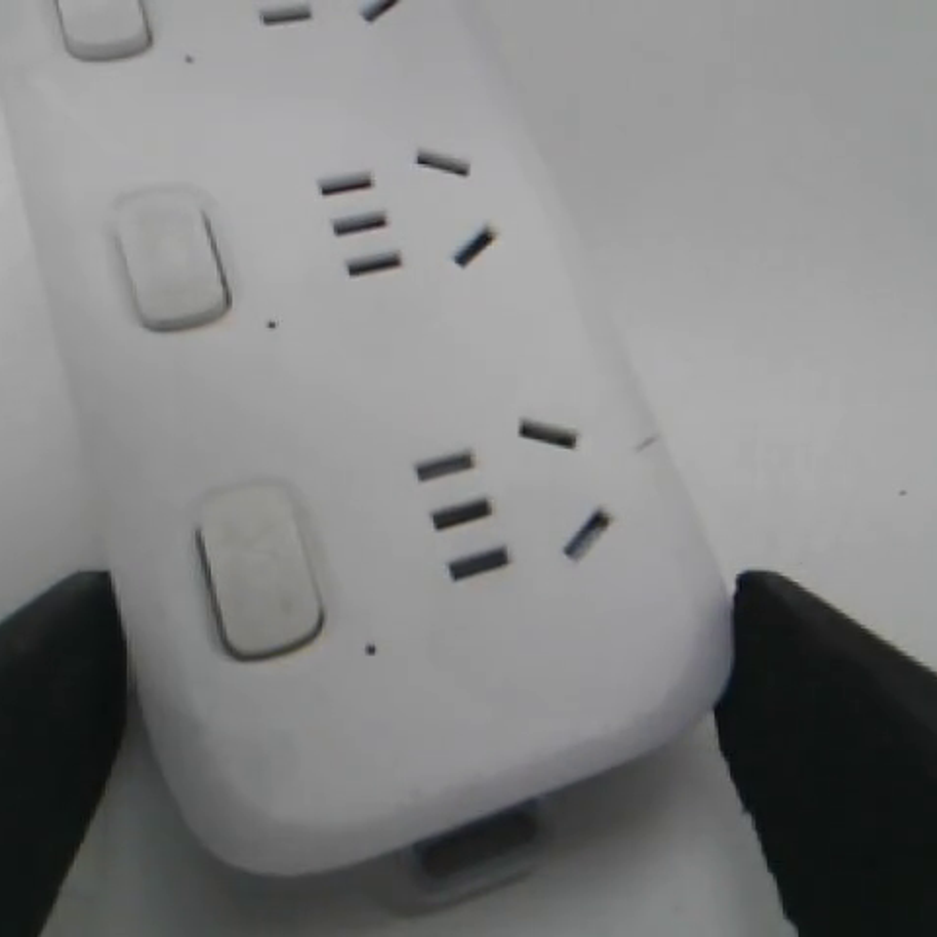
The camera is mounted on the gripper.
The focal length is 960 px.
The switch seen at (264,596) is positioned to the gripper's left.
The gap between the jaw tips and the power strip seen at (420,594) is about 0.9 inches.
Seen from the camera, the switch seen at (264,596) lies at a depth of 3.9 inches.
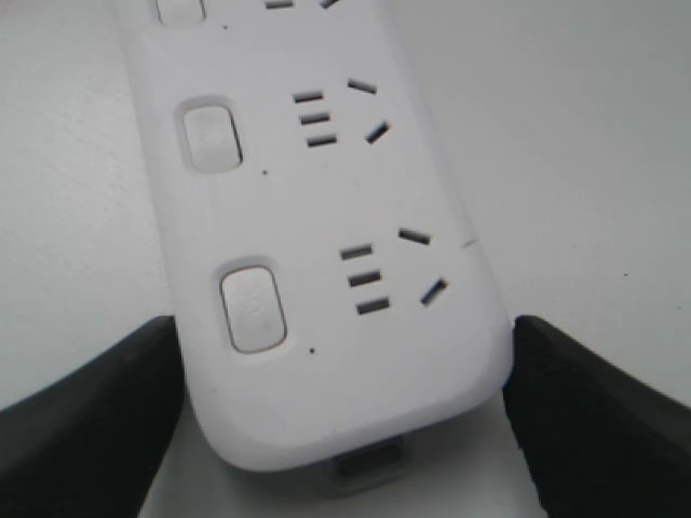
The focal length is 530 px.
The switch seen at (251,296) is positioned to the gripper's left.
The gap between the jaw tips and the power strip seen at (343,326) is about 1.0 inches.
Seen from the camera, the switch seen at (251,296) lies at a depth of 3.9 inches.
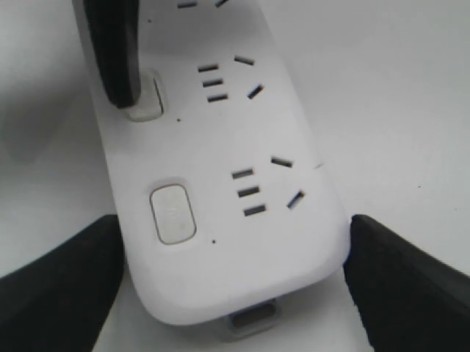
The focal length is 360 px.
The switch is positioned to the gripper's left.
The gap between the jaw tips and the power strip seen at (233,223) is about 0.9 inches.
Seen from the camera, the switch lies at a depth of 4.0 inches.
